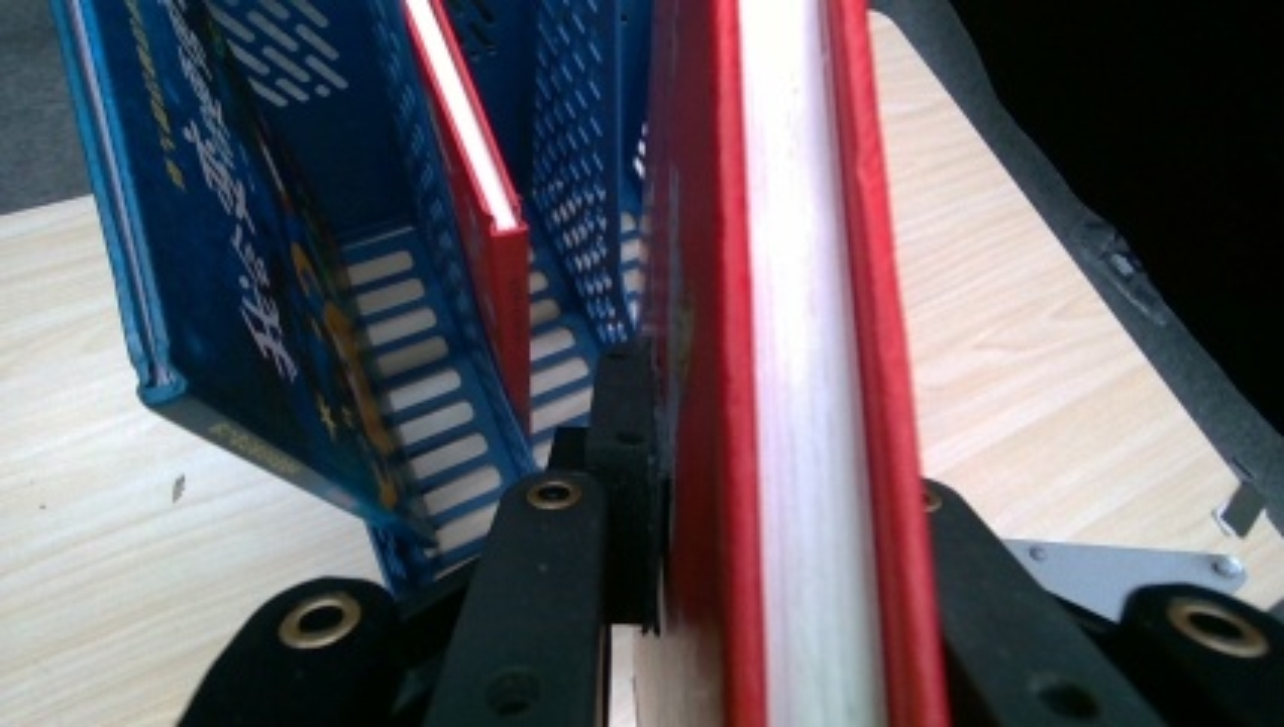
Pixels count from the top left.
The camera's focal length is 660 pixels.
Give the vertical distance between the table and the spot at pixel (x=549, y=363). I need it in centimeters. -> 0.0 centimetres
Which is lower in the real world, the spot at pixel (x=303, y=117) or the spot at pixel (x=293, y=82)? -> the spot at pixel (x=303, y=117)
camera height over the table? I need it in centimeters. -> 42.0 centimetres
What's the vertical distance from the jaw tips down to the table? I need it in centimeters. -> 31.7 centimetres
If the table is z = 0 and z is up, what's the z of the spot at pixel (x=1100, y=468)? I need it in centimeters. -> 0.0 centimetres
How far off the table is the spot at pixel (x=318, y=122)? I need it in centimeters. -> 11.8 centimetres
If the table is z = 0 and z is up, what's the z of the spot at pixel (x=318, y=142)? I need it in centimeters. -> 10.3 centimetres
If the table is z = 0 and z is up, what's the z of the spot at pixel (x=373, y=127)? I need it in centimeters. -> 10.4 centimetres
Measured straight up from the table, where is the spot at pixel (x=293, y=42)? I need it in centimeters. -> 17.0 centimetres
